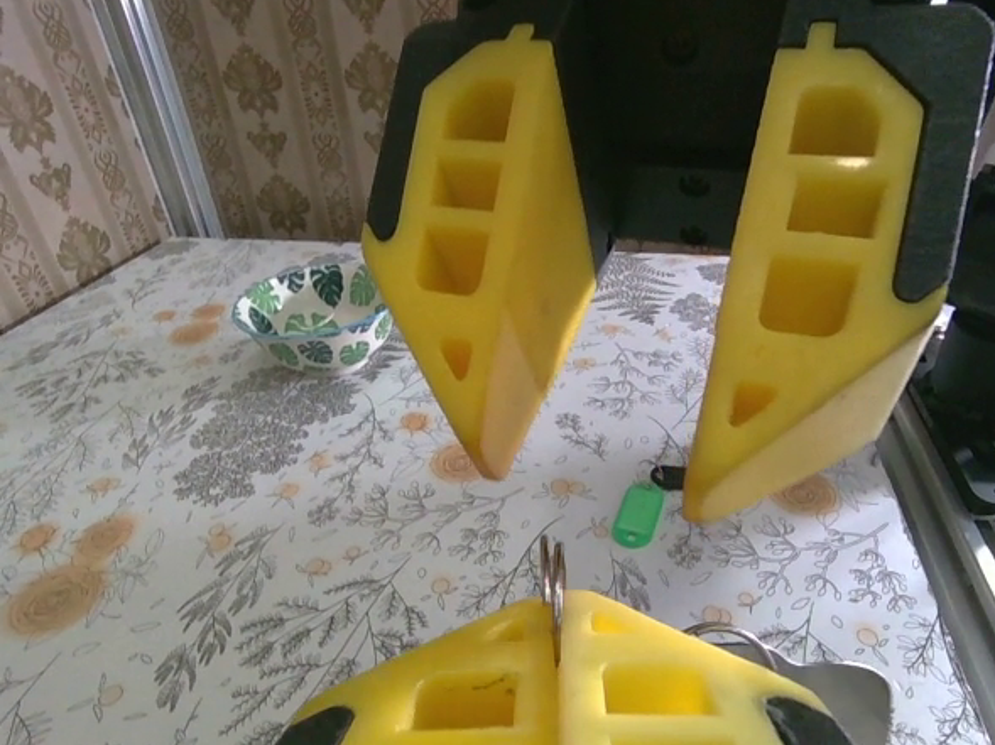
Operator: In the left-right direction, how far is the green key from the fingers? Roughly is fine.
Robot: The lateral shift required before the jaws line up with the green key is 2 in right.
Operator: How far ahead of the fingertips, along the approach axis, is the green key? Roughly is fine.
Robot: Ignoring sideways offset, the green key is ahead of the fingertips along the gripper's axis by 9 in.
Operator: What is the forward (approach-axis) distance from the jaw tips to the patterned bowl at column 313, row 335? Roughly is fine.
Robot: Looking down the gripper's axis, the fingertips are behind the patterned bowl by 13 in.
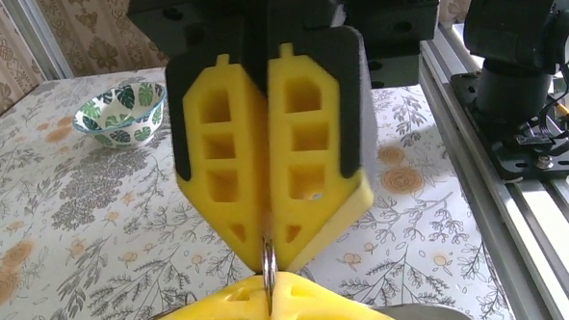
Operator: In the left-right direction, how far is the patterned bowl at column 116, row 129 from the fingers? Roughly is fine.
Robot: The lateral shift required before the jaws line up with the patterned bowl is 7 in left.
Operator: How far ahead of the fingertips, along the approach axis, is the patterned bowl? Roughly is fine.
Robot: Ignoring sideways offset, the patterned bowl is ahead of the fingertips along the gripper's axis by 14 in.
